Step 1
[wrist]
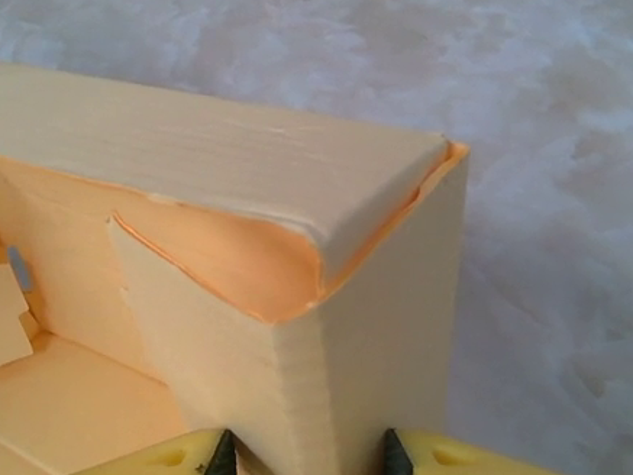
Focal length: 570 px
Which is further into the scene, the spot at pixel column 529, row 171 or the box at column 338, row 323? the spot at pixel column 529, row 171
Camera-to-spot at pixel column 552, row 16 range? approx. 29.4 cm
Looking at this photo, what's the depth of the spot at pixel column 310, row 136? approx. 8.6 cm
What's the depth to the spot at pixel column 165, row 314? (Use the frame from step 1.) approx. 9.0 cm
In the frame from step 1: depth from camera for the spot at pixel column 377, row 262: approx. 7.4 cm
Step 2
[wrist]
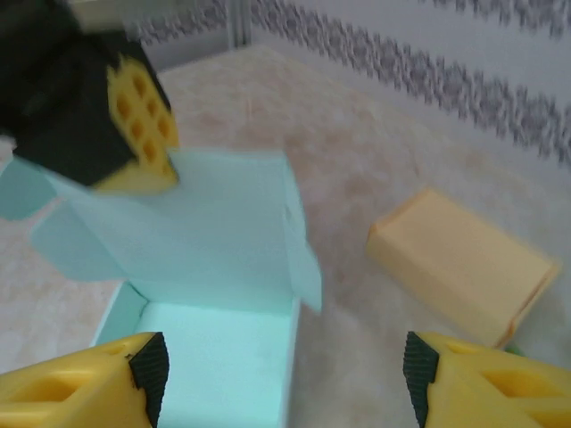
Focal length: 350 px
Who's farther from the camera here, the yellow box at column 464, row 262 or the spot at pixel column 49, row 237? the yellow box at column 464, row 262
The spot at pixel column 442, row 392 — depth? approx. 7.3 cm
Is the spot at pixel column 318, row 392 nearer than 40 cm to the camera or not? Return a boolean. true
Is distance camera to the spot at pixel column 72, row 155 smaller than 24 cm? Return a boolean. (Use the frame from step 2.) true
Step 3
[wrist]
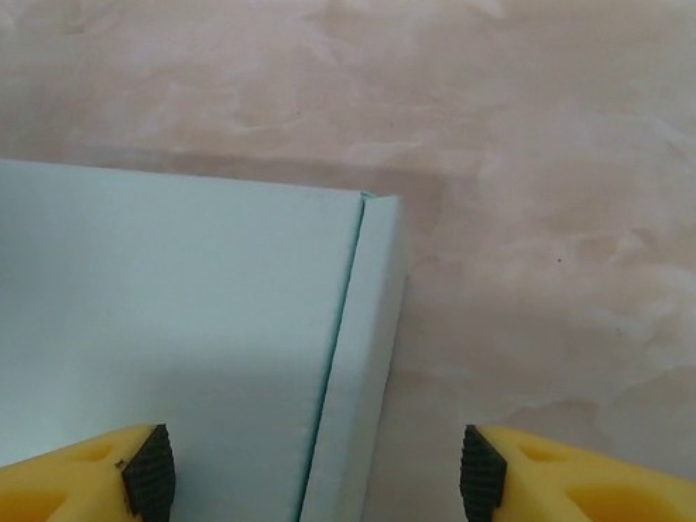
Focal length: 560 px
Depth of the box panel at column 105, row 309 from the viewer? approx. 10.8 cm
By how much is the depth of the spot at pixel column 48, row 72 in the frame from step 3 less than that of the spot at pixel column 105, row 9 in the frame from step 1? 14.4 cm
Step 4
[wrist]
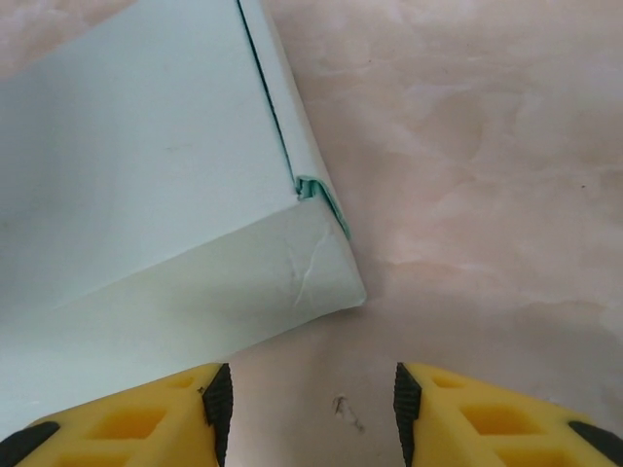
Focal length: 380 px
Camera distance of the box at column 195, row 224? approx. 9.3 cm
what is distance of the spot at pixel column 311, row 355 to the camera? approx. 11.7 cm
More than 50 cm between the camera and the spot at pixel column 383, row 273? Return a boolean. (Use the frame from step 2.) false
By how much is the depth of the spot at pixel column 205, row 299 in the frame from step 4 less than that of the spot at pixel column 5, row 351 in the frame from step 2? 20.0 cm
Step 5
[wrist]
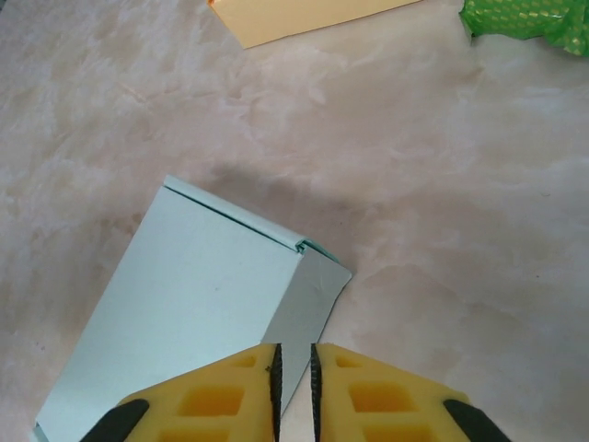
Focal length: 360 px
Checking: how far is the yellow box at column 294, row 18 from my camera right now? approx. 23.7 cm
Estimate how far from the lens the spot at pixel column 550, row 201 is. approx. 14.8 cm
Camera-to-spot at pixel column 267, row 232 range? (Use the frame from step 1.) approx. 6.9 cm
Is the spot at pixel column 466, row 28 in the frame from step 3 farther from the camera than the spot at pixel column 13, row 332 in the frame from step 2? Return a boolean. false
